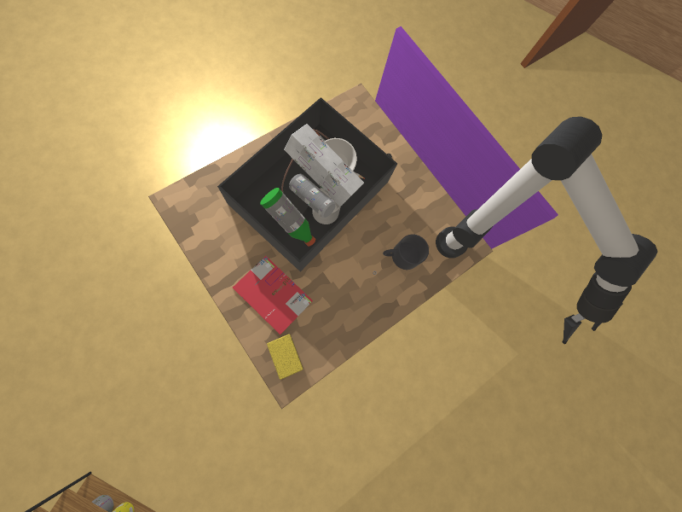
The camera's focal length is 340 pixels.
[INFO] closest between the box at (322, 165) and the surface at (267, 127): box at (322, 165)
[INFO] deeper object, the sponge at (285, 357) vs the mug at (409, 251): mug
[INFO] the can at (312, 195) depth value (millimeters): 889
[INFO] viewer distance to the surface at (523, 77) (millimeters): 2225
